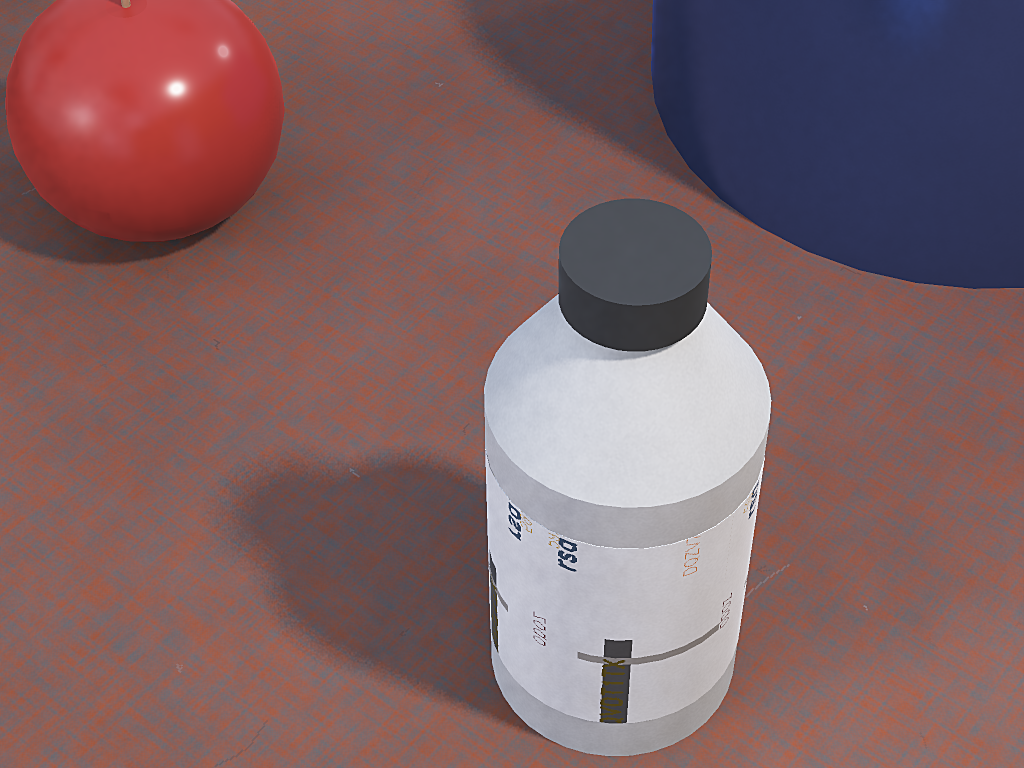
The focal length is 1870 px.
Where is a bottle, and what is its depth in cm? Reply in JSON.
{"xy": [622, 488], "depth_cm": 37.8}
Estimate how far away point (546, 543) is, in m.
0.397
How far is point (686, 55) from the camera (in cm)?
56.5
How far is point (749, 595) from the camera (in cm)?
48.2
